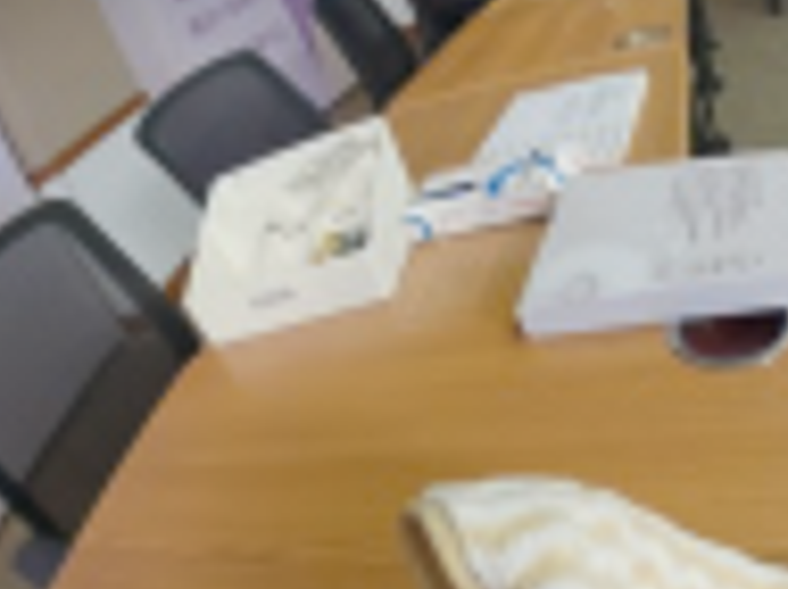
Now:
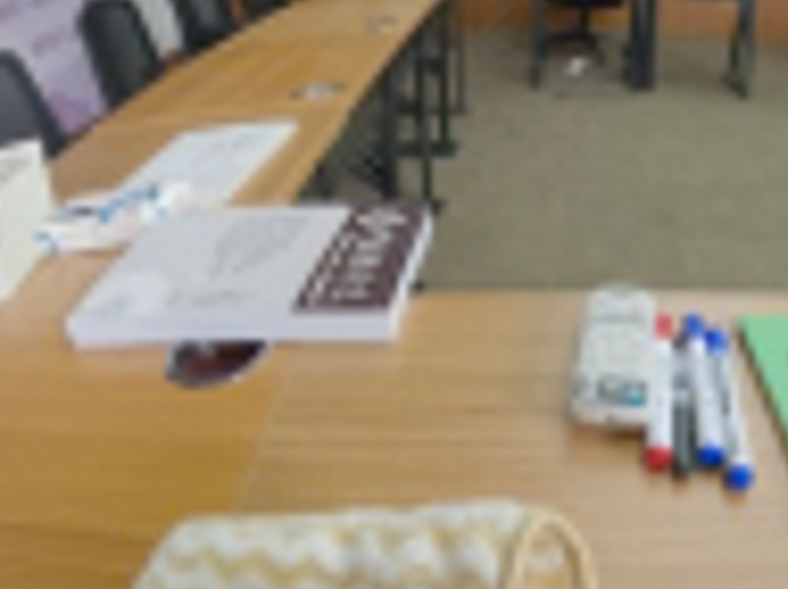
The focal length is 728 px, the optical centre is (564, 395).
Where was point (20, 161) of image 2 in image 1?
[362, 143]
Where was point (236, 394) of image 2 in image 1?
[782, 372]
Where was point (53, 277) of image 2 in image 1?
[439, 265]
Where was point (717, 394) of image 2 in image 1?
out of view
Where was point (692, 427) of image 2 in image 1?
out of view
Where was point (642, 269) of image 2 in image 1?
out of view
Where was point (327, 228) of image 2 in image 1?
out of view
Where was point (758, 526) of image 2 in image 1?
out of view
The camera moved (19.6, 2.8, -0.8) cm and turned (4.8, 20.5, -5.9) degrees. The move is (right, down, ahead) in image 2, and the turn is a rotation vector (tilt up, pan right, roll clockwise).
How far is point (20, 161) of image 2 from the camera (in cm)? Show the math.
In image 1: (362, 143)
Lens distortion: too large to triangulate
Estimated depth ≈ 59.6 cm
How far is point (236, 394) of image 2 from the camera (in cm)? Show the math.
In image 1: (782, 372)
Lens distortion: too large to triangulate
Estimated depth ≈ 45.6 cm
